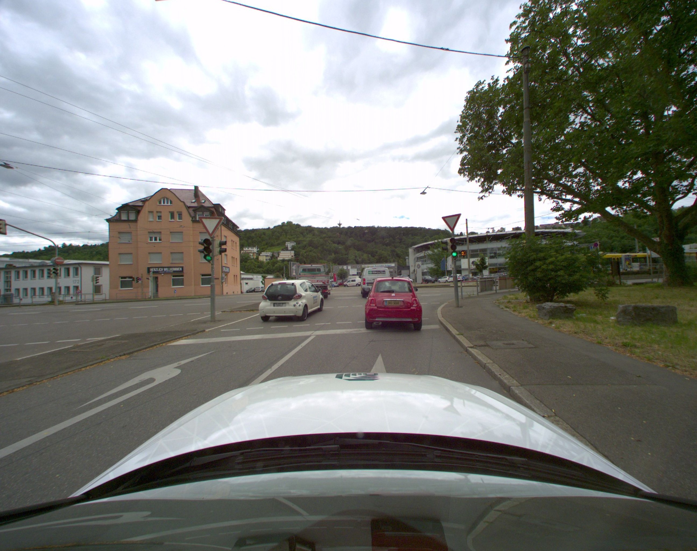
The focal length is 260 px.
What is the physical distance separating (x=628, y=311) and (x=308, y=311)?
8.87 meters

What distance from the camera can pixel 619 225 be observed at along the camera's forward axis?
605 inches

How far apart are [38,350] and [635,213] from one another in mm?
24278

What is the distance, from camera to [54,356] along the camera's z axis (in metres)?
5.28

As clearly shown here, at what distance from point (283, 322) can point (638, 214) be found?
18.7 meters

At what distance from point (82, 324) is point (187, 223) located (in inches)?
1410

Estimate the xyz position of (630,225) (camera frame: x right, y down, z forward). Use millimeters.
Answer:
(15943, -2760, 15024)

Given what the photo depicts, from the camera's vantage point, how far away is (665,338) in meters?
4.63

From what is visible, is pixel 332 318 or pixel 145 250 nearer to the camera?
pixel 332 318

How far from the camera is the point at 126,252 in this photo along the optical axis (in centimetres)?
3909

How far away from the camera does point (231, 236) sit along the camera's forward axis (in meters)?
50.7

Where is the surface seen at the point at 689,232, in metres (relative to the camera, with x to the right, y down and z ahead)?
(17.15, -2.07, 13.32)

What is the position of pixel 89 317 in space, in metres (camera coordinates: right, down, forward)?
(-11.97, 1.96, 11.83)

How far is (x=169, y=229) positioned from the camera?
40.1m

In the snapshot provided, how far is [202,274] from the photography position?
41250mm

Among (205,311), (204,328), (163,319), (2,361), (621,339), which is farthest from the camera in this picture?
(205,311)

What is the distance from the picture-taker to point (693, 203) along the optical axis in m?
12.9

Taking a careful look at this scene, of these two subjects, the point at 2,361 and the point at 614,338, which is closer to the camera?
the point at 614,338

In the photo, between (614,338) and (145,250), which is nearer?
(614,338)

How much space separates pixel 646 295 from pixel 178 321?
19622mm

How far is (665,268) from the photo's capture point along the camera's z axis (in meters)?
13.9

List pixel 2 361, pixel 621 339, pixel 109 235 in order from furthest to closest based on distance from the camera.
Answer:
1. pixel 109 235
2. pixel 2 361
3. pixel 621 339

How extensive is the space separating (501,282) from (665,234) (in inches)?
310
